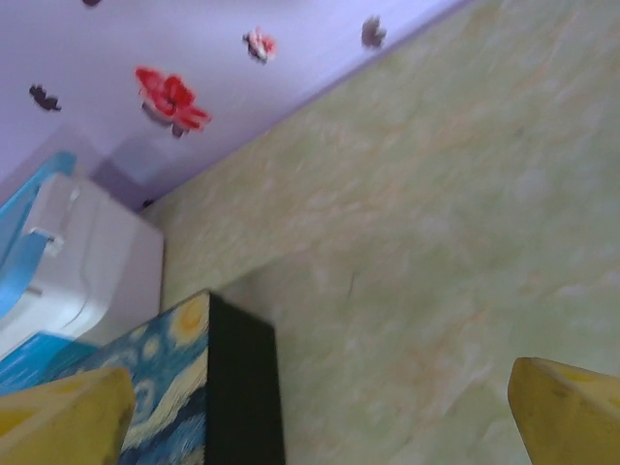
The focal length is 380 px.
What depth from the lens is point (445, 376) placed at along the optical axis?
0.260m

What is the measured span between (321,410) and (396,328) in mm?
89

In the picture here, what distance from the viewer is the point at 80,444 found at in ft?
0.239

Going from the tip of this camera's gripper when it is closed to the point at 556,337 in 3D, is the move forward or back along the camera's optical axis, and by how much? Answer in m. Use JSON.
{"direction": "forward", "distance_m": 0.140}

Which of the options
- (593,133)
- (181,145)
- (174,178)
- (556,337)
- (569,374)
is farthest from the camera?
(174,178)

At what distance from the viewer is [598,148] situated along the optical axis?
0.902ft

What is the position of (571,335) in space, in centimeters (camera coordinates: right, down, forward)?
(15.9, 6.3, 23.0)

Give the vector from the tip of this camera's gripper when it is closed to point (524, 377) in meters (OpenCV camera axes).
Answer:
(0.046, -0.004, -0.009)

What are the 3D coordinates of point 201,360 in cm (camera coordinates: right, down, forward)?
(-8.2, 9.5, 27.9)

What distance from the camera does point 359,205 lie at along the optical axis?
1.264ft

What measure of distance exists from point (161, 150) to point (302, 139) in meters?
0.257

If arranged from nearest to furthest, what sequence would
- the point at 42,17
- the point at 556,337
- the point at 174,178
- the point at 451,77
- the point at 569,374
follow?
the point at 569,374 → the point at 556,337 → the point at 451,77 → the point at 42,17 → the point at 174,178

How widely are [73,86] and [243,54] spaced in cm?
24.4

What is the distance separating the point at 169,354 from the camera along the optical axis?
30.6 cm

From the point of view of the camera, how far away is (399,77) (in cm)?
44.9

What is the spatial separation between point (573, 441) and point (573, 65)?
357 mm

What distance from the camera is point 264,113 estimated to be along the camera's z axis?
571mm

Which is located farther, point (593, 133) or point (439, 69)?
point (439, 69)

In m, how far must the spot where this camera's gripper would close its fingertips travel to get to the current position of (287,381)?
0.258

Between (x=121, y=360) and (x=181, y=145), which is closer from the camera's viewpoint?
(x=121, y=360)

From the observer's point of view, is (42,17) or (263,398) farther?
(42,17)

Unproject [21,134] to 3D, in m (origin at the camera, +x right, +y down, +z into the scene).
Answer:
(-0.447, -0.152, 0.572)

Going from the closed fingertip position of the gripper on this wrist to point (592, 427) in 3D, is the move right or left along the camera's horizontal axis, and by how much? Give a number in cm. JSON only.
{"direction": "right", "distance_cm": 4.7}

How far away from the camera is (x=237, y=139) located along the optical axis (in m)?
0.604

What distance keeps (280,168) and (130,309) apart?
25.5cm

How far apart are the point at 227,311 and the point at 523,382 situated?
267mm

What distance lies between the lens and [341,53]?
0.508m
